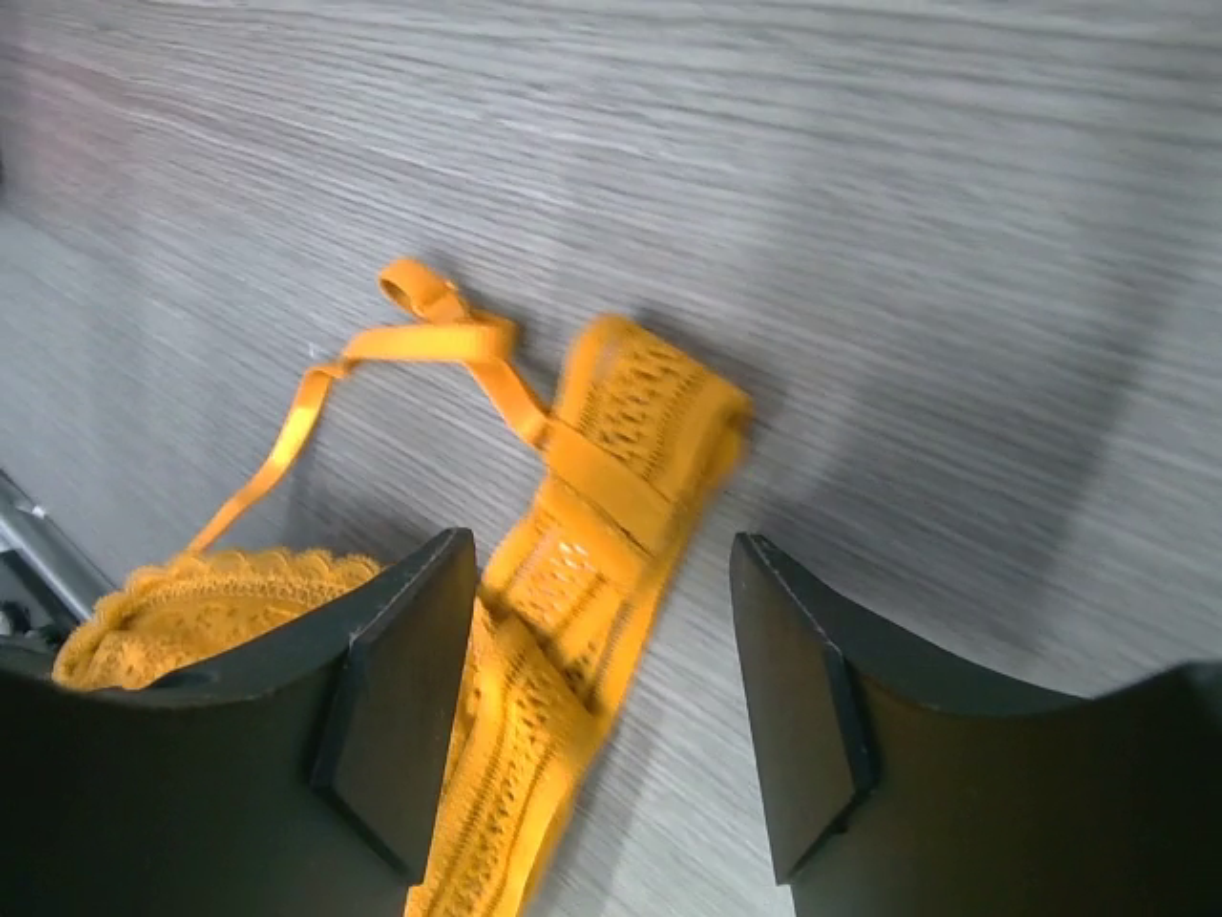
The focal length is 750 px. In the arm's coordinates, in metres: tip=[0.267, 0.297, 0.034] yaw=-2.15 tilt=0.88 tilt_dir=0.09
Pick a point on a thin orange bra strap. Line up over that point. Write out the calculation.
Thin orange bra strap: pixel (464, 335)
Where the gripper would land: (626, 536)
Offset right in the image ≈ -0.042 m
Offset up in the image ≈ 0.040 m
Image right, in the arm's axes = (cos(yaw), sin(yaw)) = (cos(-2.15), sin(-2.15)) = (-0.547, -0.837)
Image up, in the arm's axes = (-sin(yaw), cos(yaw)) = (0.837, -0.547)
Move = offset right * image right + offset up * image up = -0.042 * (-0.547, -0.837) + 0.040 * (0.837, -0.547) = (0.056, 0.013) m
Target = tip + move = (0.267, 0.297) + (0.056, 0.013) = (0.323, 0.310) m
Distance to move = sqrt(0.056^2 + 0.013^2) = 0.057 m
Lined up before the move (within 0.02 m)? 0.057 >= 0.02, so no
